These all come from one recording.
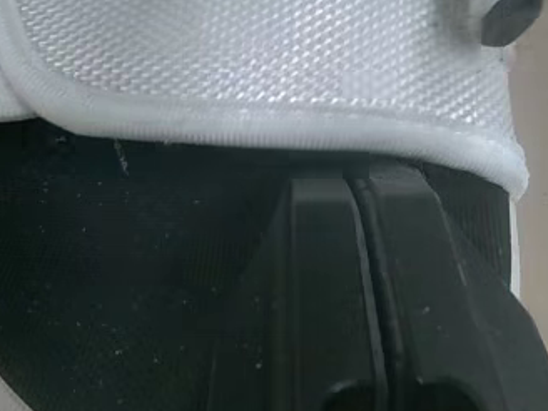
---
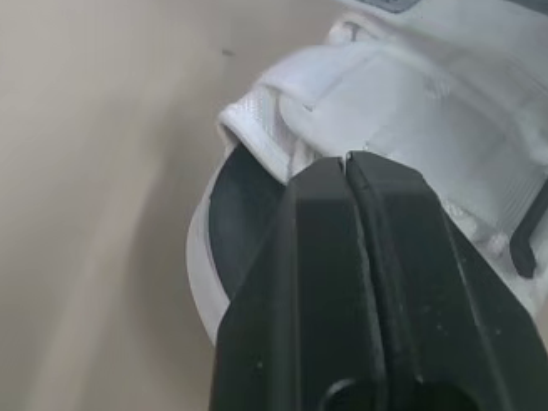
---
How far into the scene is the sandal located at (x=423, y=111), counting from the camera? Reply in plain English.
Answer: In camera coordinates, the sandal located at (x=423, y=111) has a depth of 17.0 centimetres.
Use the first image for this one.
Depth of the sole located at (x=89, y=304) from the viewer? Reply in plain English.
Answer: Judging by eye, the sole located at (x=89, y=304) is 9.9 centimetres from the camera.
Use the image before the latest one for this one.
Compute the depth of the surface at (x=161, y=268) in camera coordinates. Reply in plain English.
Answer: The surface at (x=161, y=268) lies at roughly 9.9 centimetres from the camera.
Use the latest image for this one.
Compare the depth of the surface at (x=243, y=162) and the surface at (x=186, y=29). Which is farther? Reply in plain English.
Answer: Checking the surface at (x=243, y=162) against the surface at (x=186, y=29), the farther from the camera turns out to be the surface at (x=186, y=29).
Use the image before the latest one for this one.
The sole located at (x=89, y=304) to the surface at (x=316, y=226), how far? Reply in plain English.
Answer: The surface at (x=316, y=226) lies at a distance from the sole located at (x=89, y=304) of about 4.6 centimetres.
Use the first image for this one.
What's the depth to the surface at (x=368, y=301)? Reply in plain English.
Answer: From the lens, the surface at (x=368, y=301) is about 6.2 centimetres away.
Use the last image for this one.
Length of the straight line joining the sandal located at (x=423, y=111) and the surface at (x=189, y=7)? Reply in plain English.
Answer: The 3D distance between the sandal located at (x=423, y=111) and the surface at (x=189, y=7) comes to 16.2 centimetres.
